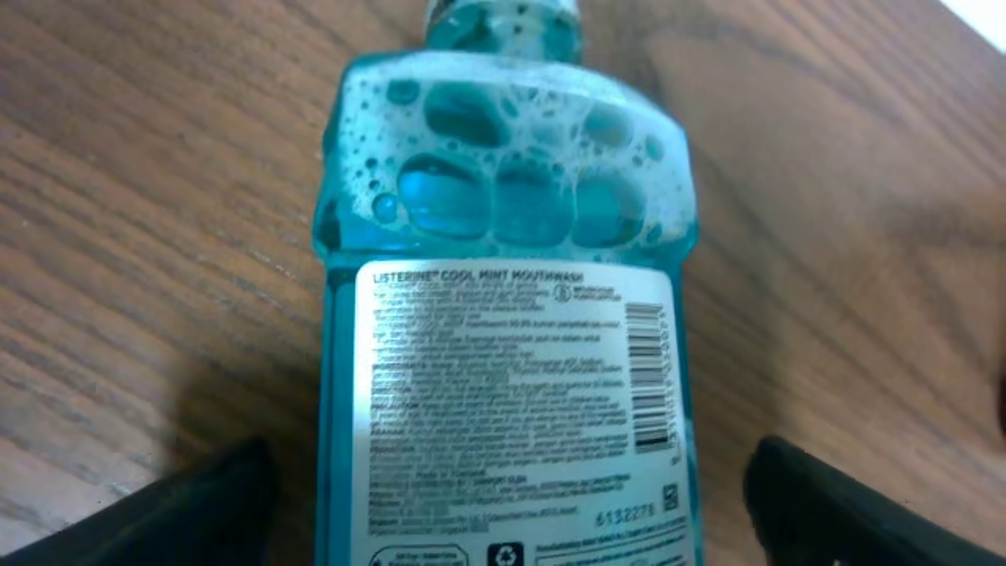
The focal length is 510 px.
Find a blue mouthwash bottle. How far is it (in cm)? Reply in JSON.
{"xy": [508, 228], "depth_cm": 8.0}
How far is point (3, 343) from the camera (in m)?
0.09
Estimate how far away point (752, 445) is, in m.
0.14
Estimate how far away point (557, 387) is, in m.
0.08
